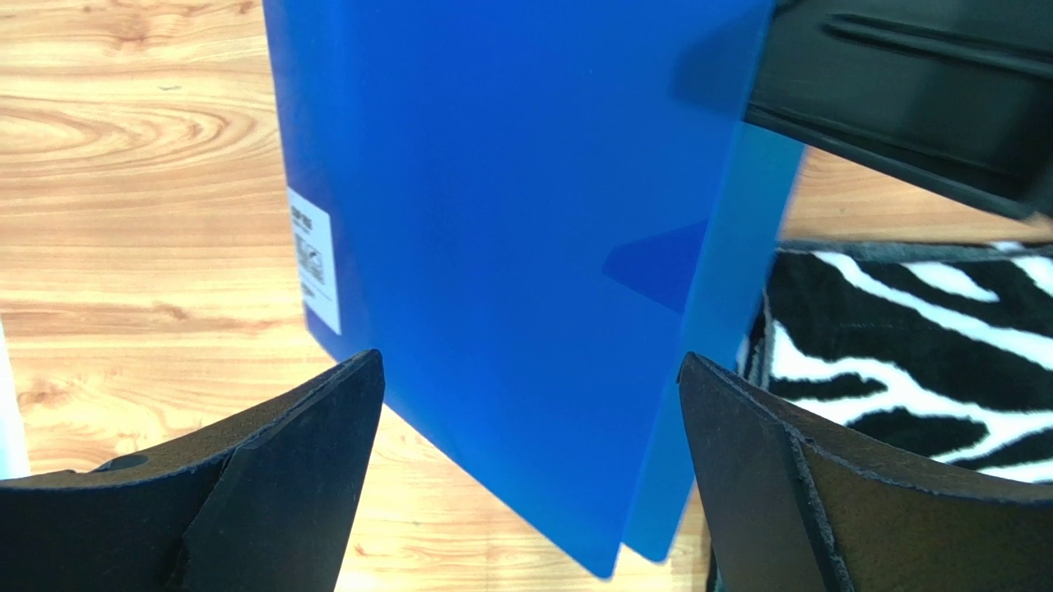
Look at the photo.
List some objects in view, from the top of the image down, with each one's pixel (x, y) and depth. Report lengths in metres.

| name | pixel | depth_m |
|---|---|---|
| black plastic tray | [953, 99] | 0.104 |
| zebra print cloth | [943, 353] | 0.297 |
| white object | [11, 445] | 0.353 |

